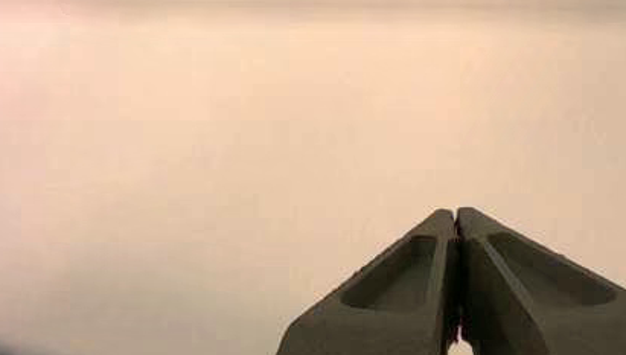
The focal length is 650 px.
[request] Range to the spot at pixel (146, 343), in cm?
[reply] 50.4 centimetres.
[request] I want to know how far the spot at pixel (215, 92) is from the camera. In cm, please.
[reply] 65.2 centimetres.
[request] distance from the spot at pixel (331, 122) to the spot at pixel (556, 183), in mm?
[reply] 208 millimetres.
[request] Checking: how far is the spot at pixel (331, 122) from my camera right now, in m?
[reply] 0.583 metres.
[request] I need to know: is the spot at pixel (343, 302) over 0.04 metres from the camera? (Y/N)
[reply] Y.
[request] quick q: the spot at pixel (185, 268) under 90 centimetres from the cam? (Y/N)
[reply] Y.
